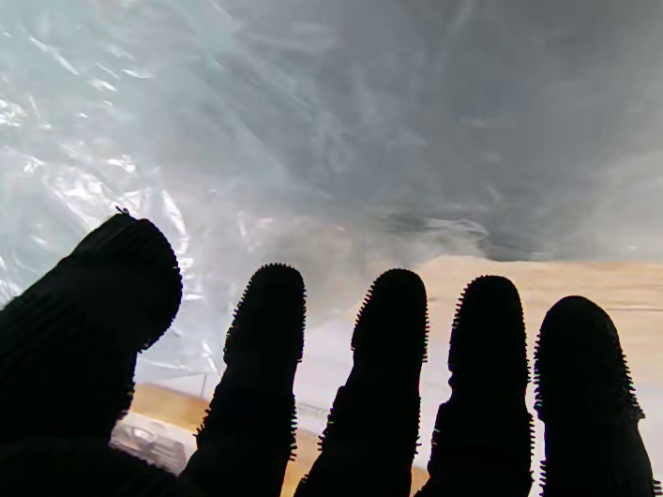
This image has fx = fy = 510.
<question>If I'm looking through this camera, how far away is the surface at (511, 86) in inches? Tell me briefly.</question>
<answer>The camera is 3.8 in from the surface at (511, 86).</answer>
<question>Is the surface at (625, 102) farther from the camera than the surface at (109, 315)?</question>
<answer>Yes.</answer>
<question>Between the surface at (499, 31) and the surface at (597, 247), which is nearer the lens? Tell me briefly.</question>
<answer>The nearer one is the surface at (499, 31).</answer>
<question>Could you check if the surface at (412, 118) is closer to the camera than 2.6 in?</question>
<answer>No.</answer>
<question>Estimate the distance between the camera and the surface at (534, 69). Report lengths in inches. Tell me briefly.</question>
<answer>Depth: 3.6 in.</answer>
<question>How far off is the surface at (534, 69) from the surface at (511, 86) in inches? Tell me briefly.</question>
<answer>Estimated: 0.3 in.</answer>
